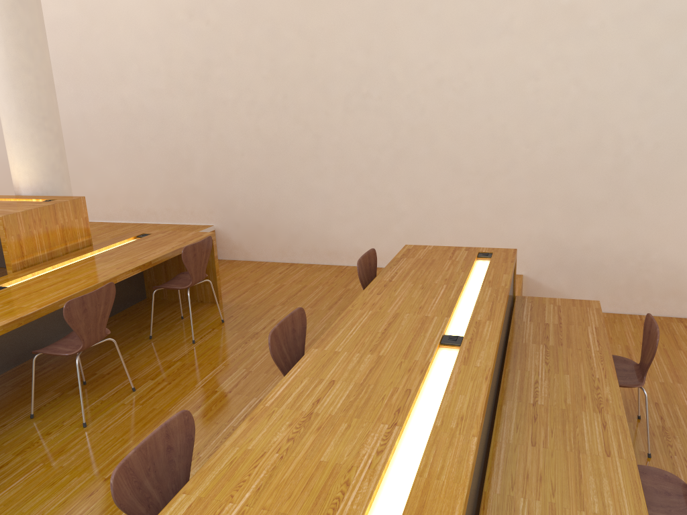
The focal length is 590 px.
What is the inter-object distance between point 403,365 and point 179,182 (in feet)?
15.1

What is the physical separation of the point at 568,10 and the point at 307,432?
4.26m

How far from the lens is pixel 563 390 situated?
272cm

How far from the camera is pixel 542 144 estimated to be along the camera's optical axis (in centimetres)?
507

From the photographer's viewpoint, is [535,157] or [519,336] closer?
[519,336]

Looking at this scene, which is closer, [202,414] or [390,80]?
[202,414]

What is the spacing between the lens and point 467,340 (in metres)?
2.54

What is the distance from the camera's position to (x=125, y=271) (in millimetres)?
3850

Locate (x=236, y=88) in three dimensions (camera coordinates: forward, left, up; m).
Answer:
(5.83, 1.05, 1.65)

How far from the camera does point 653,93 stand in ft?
15.4

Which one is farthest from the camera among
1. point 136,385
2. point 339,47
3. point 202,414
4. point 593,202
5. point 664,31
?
point 339,47

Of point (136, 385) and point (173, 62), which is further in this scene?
point (173, 62)

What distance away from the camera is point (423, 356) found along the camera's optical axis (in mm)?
2414

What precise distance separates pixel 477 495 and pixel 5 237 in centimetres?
338

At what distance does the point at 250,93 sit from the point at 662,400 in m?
4.35

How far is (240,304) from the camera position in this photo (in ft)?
16.3

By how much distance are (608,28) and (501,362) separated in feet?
10.3

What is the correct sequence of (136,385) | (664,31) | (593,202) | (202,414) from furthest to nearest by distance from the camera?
(593,202), (664,31), (136,385), (202,414)

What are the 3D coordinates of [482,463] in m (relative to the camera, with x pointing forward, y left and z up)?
(2.19, -0.51, -0.76)

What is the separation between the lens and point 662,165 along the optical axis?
4.82 m

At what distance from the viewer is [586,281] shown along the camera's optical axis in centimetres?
525

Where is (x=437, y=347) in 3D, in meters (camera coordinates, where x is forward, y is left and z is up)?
(2.49, -0.39, -0.38)

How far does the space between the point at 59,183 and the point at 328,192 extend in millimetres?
2369
